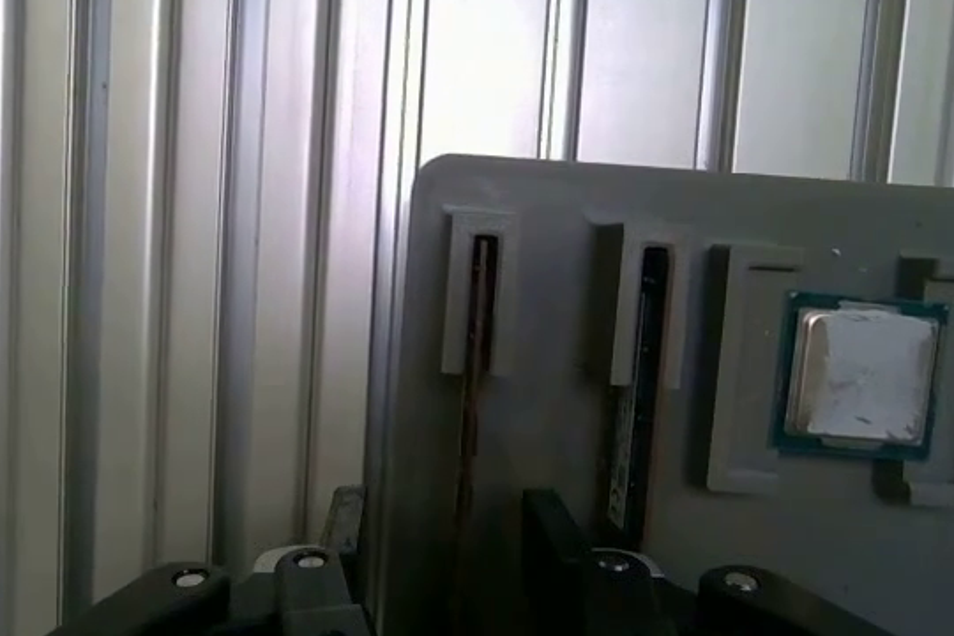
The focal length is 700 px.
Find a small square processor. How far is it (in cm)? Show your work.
Pixel: (857, 357)
Opposite edges: (853, 454), (866, 303)
Apparent span = sqrt((866 - 853)^2 + (454 - 303)^2) = 152 px
Actual span: about 3.5 cm
Distance from the camera = focal length * actual span / apparent span = 700 * 3.5 / 152 = 16.1 cm
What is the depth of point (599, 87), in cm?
17.0
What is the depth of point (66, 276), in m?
0.177
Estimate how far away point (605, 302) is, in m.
0.163
